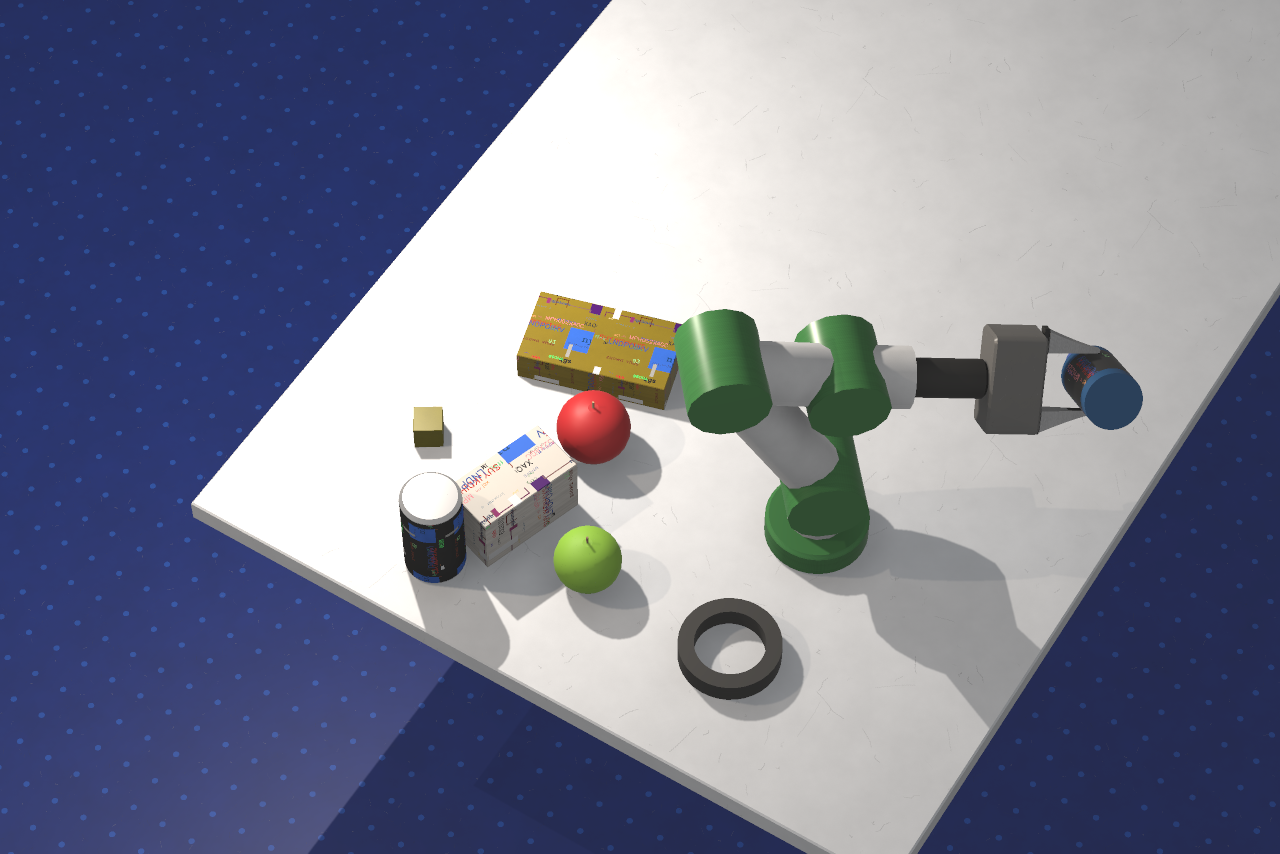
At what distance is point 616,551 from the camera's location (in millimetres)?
3659

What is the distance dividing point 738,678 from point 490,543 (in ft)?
0.994

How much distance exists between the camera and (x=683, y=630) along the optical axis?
11.933 ft

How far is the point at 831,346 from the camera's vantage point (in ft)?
11.488

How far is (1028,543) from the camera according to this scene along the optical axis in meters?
3.728

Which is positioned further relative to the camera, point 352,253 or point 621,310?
point 352,253

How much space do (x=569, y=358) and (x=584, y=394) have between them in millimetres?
76

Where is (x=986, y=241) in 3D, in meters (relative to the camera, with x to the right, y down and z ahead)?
(0.394, -0.211, 3.960)

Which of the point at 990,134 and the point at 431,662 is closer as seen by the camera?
the point at 990,134

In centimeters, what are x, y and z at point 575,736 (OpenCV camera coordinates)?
(-8.1, 38.7, 435.5)

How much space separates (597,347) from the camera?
3.826 m

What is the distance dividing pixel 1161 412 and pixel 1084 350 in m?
0.300

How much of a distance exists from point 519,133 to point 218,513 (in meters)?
0.615

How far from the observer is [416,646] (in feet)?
14.531

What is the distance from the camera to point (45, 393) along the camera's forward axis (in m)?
4.652

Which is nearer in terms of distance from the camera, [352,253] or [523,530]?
[523,530]

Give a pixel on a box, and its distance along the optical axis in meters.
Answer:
[599,350], 3.823 meters

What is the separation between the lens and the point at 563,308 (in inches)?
151.81
